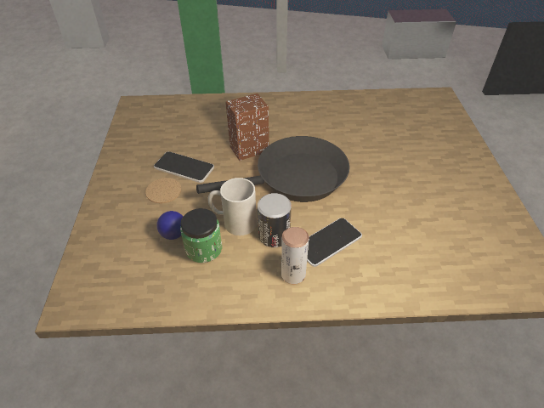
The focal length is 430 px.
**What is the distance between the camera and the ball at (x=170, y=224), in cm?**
96.9 centimetres

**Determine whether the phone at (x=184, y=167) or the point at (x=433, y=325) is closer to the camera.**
The phone at (x=184, y=167)

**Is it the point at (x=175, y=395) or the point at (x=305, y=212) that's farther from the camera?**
The point at (x=175, y=395)

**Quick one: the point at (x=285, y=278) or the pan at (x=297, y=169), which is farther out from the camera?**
The pan at (x=297, y=169)

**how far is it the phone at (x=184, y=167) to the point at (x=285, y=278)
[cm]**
45.5 centimetres

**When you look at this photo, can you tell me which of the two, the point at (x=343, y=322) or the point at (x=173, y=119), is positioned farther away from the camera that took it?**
The point at (x=173, y=119)

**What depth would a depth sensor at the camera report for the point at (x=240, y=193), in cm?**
102.6 centimetres

